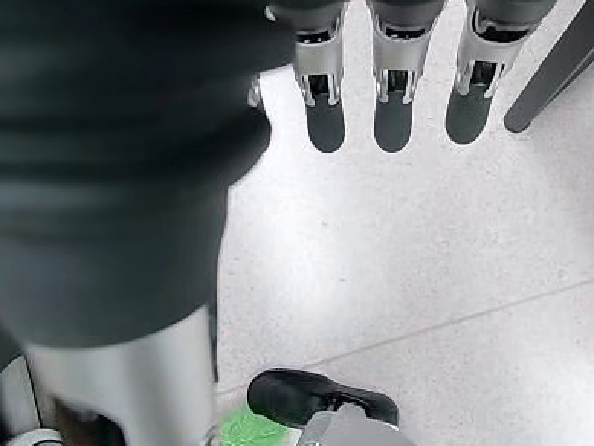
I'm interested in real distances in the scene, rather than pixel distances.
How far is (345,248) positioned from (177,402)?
0.578m

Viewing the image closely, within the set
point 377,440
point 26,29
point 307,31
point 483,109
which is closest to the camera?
point 26,29

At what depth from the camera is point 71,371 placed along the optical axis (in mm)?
71

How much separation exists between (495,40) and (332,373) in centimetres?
54.3

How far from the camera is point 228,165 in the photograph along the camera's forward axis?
64mm

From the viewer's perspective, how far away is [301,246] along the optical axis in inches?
25.91

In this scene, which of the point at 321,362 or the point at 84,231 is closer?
the point at 84,231

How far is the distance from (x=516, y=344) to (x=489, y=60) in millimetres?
547

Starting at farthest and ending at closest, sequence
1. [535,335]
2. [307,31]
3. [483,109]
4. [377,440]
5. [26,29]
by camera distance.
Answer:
[535,335], [377,440], [483,109], [307,31], [26,29]

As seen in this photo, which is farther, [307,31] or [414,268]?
[414,268]

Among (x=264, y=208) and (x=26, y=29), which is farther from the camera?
(x=264, y=208)

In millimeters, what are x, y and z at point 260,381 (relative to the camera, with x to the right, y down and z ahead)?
(-47, 204, 604)

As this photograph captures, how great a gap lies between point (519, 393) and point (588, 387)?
0.085 metres

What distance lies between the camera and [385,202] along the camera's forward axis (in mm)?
657

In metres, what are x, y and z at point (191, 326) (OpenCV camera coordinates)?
(-0.016, 0.016, 0.073)

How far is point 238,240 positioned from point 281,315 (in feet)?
0.395

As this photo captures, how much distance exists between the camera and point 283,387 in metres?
0.581

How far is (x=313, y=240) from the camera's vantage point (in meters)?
0.658

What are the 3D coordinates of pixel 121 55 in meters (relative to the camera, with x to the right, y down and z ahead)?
(-0.017, -0.016, 0.051)

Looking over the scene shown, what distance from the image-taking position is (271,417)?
58.5 cm

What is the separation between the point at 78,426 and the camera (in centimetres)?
7.7

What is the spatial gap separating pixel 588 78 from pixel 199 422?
74.7 centimetres

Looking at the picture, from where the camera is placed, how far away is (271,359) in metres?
0.627
